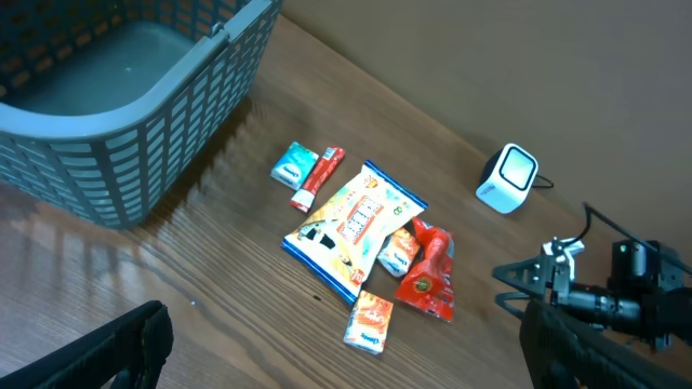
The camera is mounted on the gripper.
> How much more must the gripper move forward for its fingers to be level with the orange carton at (371, 314)? Roughly is fine. Reply in plain English.
Only counting the approach direction, the orange carton at (371, 314) is forward of the fingertip plane by 303 mm.
> Relative to where the hand is now, is the orange carton at (371, 314) left or right? Reply in plain English.
Horizontally, the orange carton at (371, 314) is offset from the gripper to the right.
